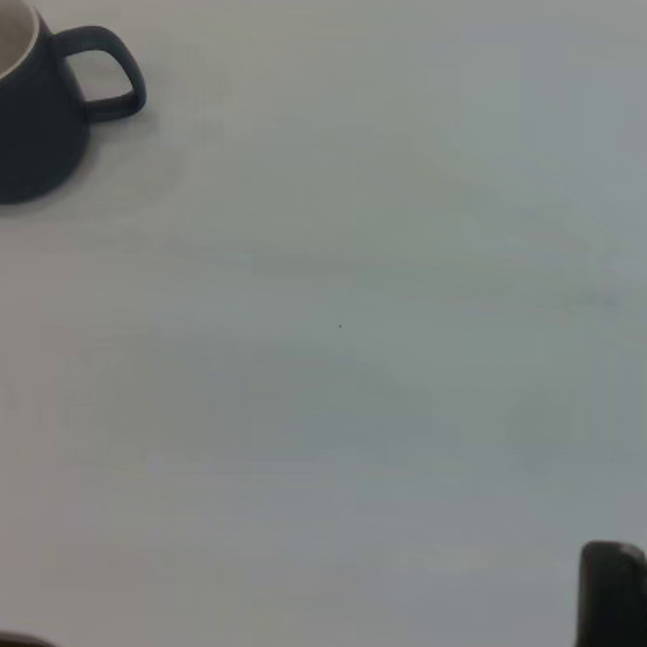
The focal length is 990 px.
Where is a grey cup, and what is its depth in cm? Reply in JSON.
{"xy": [4, 102], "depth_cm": 49.0}
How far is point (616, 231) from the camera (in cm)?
56.4
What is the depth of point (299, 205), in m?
0.563
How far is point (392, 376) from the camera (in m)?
0.514
